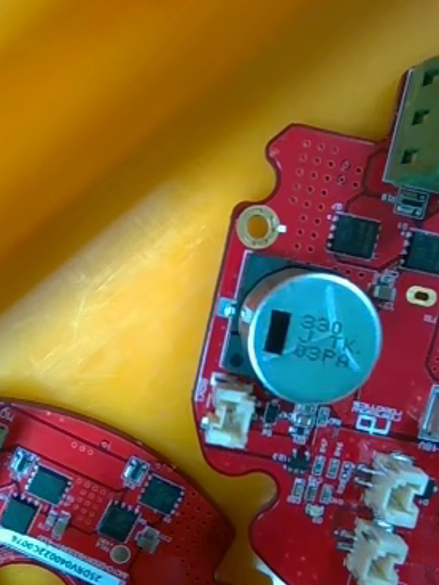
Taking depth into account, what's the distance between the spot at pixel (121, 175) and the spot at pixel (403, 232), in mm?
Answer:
42
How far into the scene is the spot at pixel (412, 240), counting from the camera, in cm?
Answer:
9.3
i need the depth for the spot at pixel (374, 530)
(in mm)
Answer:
94
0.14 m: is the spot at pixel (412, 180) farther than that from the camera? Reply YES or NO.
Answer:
NO
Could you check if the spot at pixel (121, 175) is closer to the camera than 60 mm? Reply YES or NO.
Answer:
NO
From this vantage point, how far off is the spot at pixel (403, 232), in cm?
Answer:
9.3
